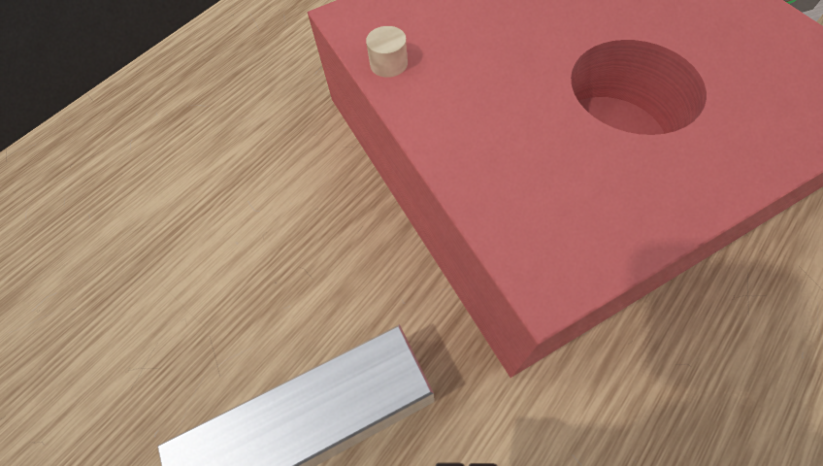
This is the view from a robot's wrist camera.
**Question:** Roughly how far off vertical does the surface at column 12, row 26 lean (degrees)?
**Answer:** 0°

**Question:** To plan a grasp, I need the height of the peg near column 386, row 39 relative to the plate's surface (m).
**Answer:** 0.010 m

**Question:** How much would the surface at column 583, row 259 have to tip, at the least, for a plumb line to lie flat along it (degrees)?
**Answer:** 90°

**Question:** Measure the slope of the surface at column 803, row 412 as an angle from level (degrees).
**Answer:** 0°

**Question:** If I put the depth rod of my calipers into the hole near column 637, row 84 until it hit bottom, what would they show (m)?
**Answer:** 0.028 m

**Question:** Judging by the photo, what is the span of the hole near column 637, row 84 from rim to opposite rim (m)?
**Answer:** 0.043 m

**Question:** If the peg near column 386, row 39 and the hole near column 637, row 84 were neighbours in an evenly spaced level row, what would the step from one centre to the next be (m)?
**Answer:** 0.085 m

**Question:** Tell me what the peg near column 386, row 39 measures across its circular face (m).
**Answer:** 0.013 m

